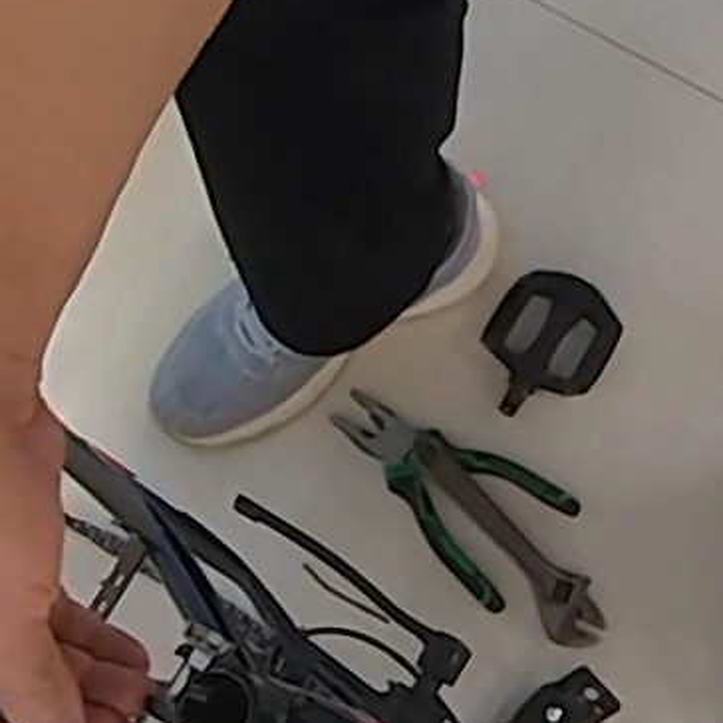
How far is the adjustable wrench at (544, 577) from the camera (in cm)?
81.3
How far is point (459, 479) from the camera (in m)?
0.808
